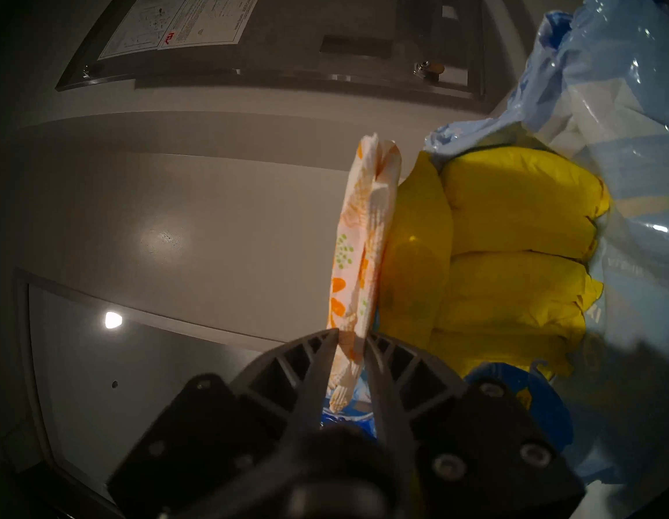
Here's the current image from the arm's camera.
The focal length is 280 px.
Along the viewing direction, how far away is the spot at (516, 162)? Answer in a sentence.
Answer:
It's roughly 11.5 centimetres from the lens.
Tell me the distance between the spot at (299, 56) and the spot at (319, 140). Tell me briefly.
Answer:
Just about 17.9 centimetres.
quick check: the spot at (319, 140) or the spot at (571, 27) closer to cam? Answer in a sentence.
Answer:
The spot at (571, 27) is closest.
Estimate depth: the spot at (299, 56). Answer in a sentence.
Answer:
The spot at (299, 56) sits about 32.2 centimetres away.
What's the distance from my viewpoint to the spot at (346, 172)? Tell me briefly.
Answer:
Depth: 67.8 centimetres.
